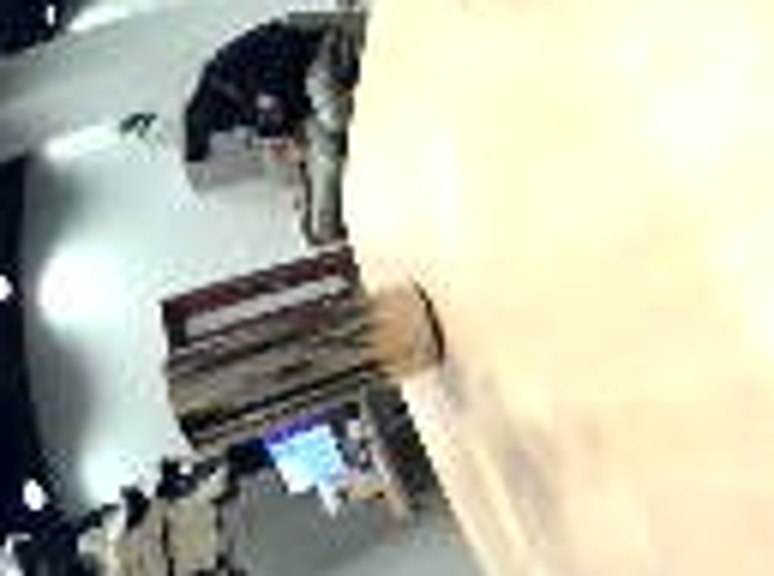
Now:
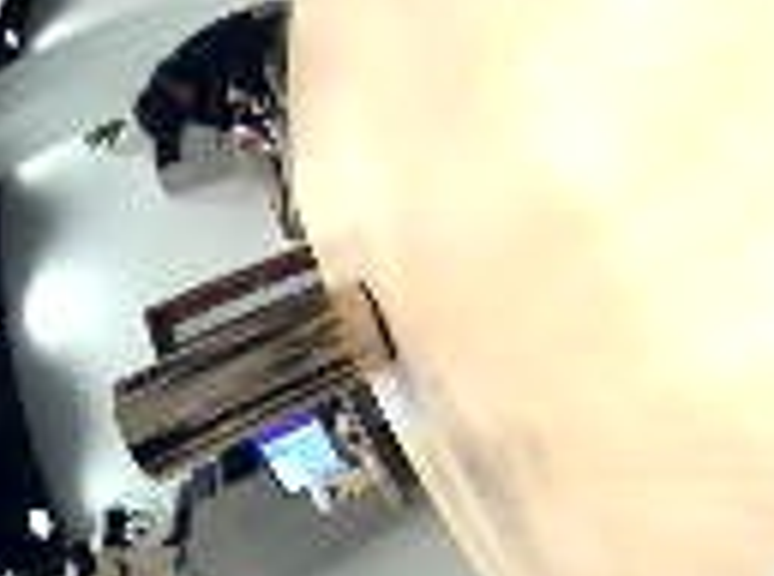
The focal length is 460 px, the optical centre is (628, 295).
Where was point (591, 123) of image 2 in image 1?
[686, 166]
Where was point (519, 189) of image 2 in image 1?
[613, 210]
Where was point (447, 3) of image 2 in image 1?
[559, 55]
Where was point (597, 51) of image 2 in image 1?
[697, 114]
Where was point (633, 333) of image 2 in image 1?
[703, 326]
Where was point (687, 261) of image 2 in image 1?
[753, 270]
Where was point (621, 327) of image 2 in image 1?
[692, 321]
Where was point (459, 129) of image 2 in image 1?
[559, 158]
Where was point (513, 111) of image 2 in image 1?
[616, 149]
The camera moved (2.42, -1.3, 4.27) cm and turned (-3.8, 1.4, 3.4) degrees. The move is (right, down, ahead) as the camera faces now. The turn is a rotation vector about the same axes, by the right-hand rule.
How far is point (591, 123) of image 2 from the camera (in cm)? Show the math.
Match in image 1: (686, 166)
Lens distortion: small
Without the rotation = (686, 166) rotated by (3.8, -1.4, -3.4) degrees = (667, 130)
Disparity in x = 667 − 591 = 76 px
Pixels from centre = 667 − 628 = 39 px
Depth = (focal length × move right − pixels from centre × move ahead) ÷ disparity = (460 × 2.42 − 39 × 4.27) ÷ 76 = (1113.2 − 166.53) ÷ 76 = 946.67 ÷ 76 = 12.5 cm
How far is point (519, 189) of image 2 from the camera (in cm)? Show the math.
Match in image 1: (613, 210)
Lens distortion: small
Without the rotation = (613, 210) rotated by (3.8, -1.4, -3.4) degrees = (595, 179)
Disparity in x = 595 − 519 = 76 px
Pixels from centre = 595 − 628 = -33 px
Depth = (focal length × move right − pixels from centre × move ahead) ÷ disparity = (460 × 2.42 − (-33) × 4.27) ÷ 76 = (1113.2 − (-140.91)) ÷ 76 = 1254.11 ÷ 76 = 16.5 cm
